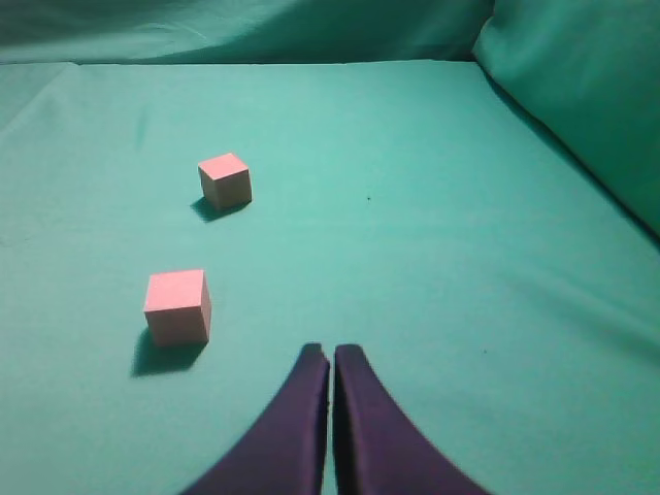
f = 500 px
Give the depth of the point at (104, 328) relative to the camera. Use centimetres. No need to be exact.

31 centimetres

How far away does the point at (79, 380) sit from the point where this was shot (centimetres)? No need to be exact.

28 centimetres

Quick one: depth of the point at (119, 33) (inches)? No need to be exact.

27 inches

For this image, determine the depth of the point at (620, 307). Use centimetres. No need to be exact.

31 centimetres

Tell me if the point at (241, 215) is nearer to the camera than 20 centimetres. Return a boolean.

False

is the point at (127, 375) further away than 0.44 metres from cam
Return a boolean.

False

